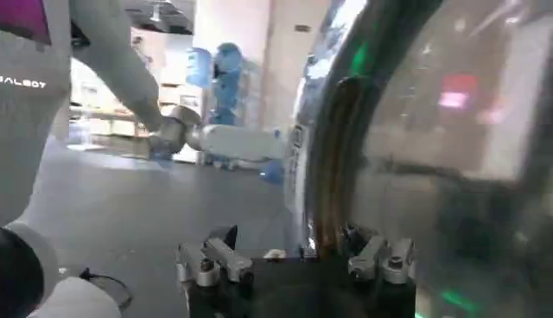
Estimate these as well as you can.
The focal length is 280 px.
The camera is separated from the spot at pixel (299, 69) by 3.24 m.
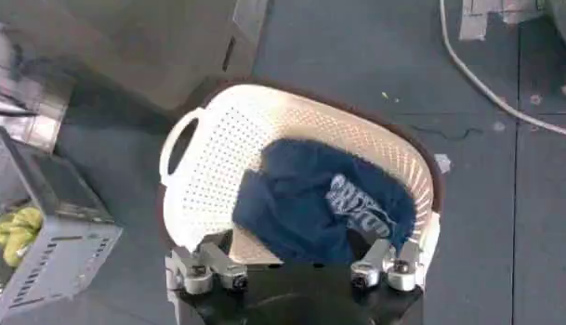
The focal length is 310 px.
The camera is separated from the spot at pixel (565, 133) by 0.35 m.
